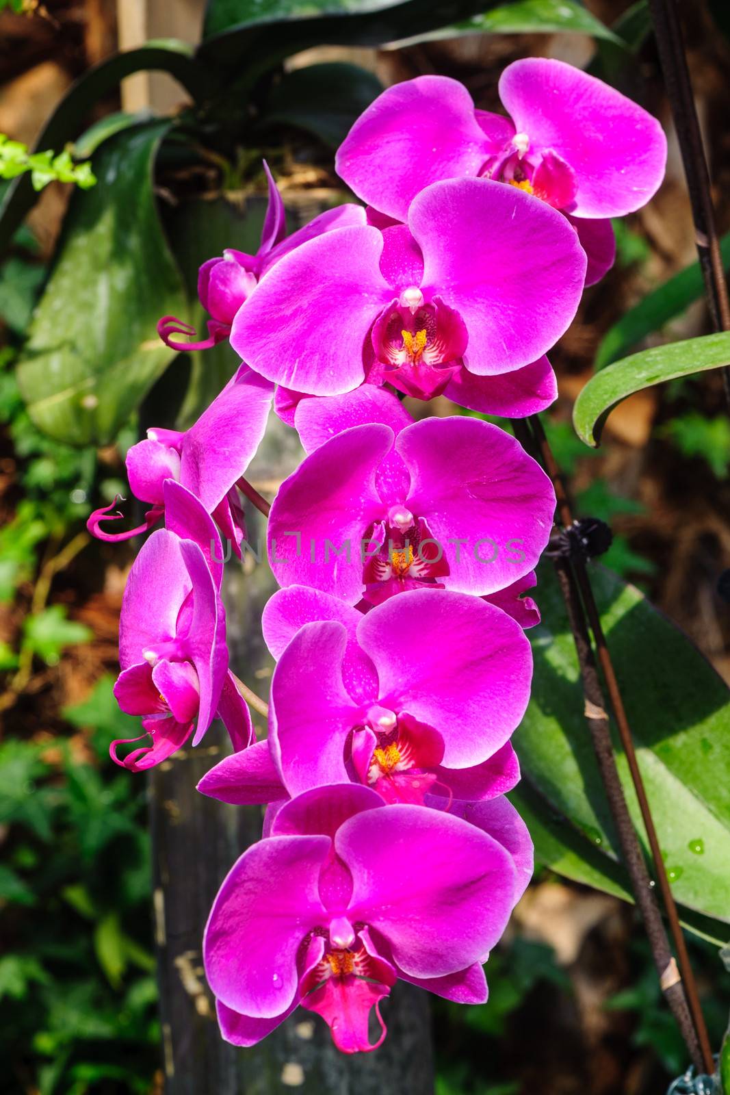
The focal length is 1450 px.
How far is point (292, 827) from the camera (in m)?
0.341
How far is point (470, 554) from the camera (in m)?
0.366
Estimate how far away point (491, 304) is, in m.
0.378
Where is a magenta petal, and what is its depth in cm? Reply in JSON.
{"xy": [204, 636], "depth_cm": 36.2}
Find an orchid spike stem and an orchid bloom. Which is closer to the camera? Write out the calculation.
Orchid spike stem: pixel (609, 775), depth ~ 41.5 cm
Orchid bloom: pixel (418, 297), depth ~ 37.1 cm
Depths: 37.1 < 41.5
Closer to the camera: orchid bloom
